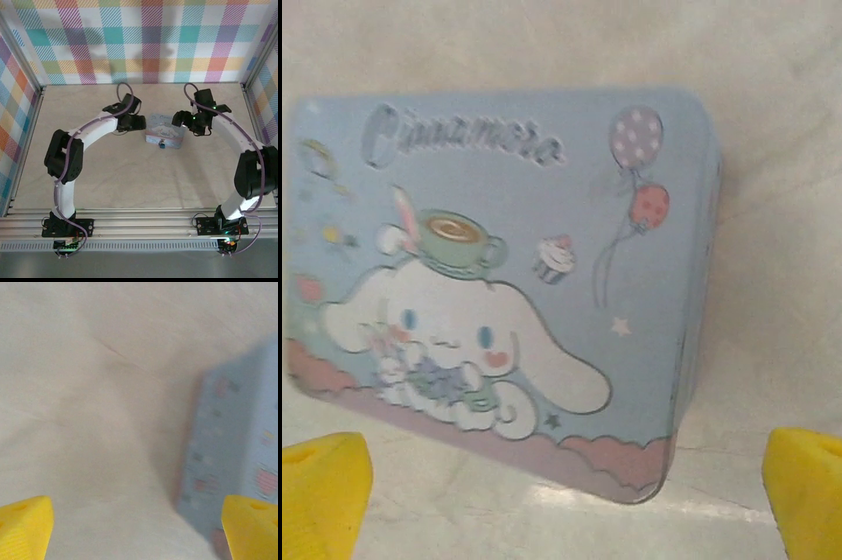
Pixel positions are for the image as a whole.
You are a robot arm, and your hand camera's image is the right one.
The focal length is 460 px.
Specify the displacement of the fingertips to the printed lid at (506, 263), resolved along the gripper's left-right, up-down and forward-back axes. Answer: The TCP reaches the printed lid at (506, 263) after a tool-frame translation of 1.9 cm left, 1.0 cm up and 7.4 cm forward.
